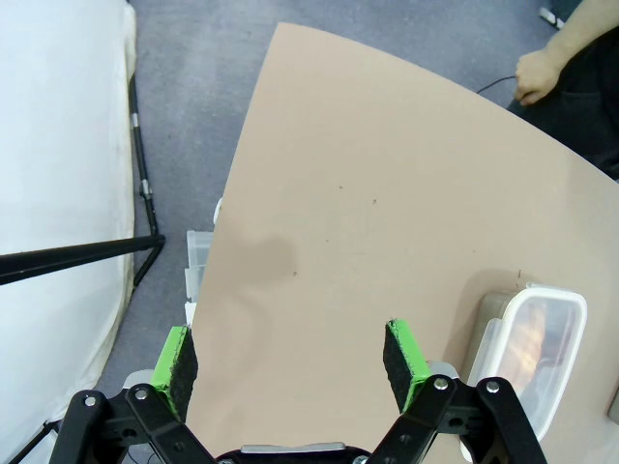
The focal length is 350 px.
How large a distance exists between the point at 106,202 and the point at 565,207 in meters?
1.110

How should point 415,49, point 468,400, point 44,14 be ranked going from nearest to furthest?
point 468,400
point 44,14
point 415,49

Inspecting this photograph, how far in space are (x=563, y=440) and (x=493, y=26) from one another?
5.404ft

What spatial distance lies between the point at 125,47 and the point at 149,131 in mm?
334

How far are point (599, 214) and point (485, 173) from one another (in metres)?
0.214

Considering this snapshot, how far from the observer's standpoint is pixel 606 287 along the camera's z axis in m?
0.365

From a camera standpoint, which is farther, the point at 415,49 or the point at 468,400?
the point at 415,49

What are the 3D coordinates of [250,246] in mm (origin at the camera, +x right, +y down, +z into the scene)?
(-50, 8, 293)

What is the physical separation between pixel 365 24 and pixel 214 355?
1316 mm

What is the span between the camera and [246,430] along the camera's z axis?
30.3 centimetres

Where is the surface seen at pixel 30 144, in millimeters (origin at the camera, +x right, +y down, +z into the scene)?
(-599, -199, 564)

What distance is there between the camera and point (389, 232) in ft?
1.018

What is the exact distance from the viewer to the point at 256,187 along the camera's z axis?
29.1 cm

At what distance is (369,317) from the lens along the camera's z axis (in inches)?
12.31

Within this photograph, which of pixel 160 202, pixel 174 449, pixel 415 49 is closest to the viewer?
pixel 174 449

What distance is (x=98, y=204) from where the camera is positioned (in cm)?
89.2

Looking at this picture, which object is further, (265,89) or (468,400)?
(265,89)

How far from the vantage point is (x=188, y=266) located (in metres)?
1.128

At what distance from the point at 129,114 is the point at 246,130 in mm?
986

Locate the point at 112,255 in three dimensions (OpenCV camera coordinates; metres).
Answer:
(-0.408, 0.038, 0.649)

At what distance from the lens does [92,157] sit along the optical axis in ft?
2.815

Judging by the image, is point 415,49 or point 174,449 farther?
point 415,49

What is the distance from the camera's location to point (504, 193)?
326 millimetres
